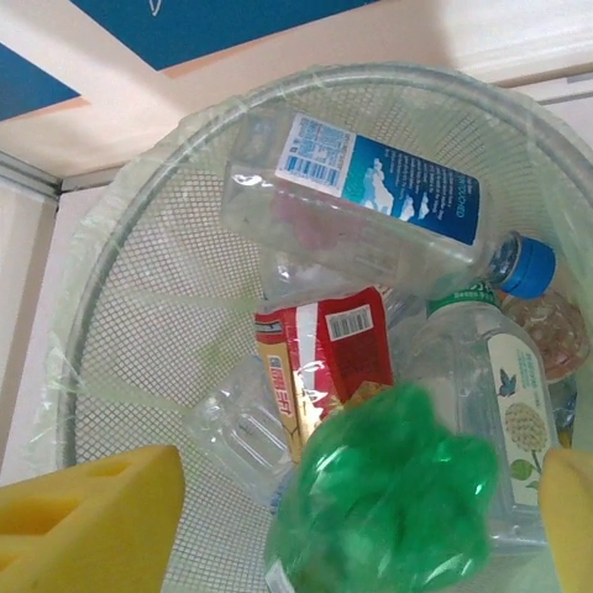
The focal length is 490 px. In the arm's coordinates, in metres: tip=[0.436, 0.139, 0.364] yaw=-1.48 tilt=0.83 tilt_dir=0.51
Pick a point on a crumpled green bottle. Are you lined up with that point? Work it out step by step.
Crumpled green bottle: at (388, 494)
Where the gripper would land if lowered vertically: (436, 457)
Error right in the image ≈ -0.012 m
Error up in the image ≈ -0.009 m
Image right, in the arm's axes = (cos(yaw), sin(yaw)) = (cos(-1.48), sin(-1.48)) = (0.091, -0.996)
Image up, in the arm's axes = (-sin(yaw), cos(yaw)) = (0.996, 0.091)
Move = error right × image right + error up × image up = -0.012 × (0.091, -0.996) + (-0.009) × (0.996, 0.091) = (-0.010, 0.011) m
Goal = tip + move = (0.436, 0.139) + (-0.010, 0.011) = (0.426, 0.150) m
Length of the move = √((-0.010)² + 0.011²) = 0.015 m
Lined up (within 0.02 m)? 0.015 < 0.02, so yes
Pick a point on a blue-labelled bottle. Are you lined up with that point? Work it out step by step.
Blue-labelled bottle: at (382, 192)
Where the gripper would land if lowered vertically: (436, 457)
Error right in the image ≈ -0.025 m
Error up in the image ≈ 0.102 m
Image right, in the arm's axes = (cos(yaw), sin(yaw)) = (cos(-1.48), sin(-1.48)) = (0.091, -0.996)
Image up, in the arm's axes = (-sin(yaw), cos(yaw)) = (0.996, 0.091)
Move = error right × image right + error up × image up = -0.025 × (0.091, -0.996) + 0.102 × (0.996, 0.091) = (0.099, 0.034) m
Goal = tip + move = (0.436, 0.139) + (0.099, 0.034) = (0.535, 0.173) m
Length of the move = √(0.099² + 0.034²) = 0.105 m
Lined up (within 0.02 m)? 0.105 ≥ 0.02, so no
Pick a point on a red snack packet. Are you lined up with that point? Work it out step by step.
Red snack packet: at (326, 352)
Where the gripper would land if lowered vertically: (436, 457)
Error right in the image ≈ -0.059 m
Error up in the image ≈ 0.040 m
Image right, in the arm's axes = (cos(yaw), sin(yaw)) = (cos(-1.48), sin(-1.48)) = (0.091, -0.996)
Image up, in the arm's axes = (-sin(yaw), cos(yaw)) = (0.996, 0.091)
Move = error right × image right + error up × image up = -0.059 × (0.091, -0.996) + 0.040 × (0.996, 0.091) = (0.034, 0.062) m
Goal = tip + move = (0.436, 0.139) + (0.034, 0.062) = (0.470, 0.201) m
Length of the move = √(0.034² + 0.062²) = 0.071 m
Lined up (within 0.02 m)? 0.071 ≥ 0.02, so no
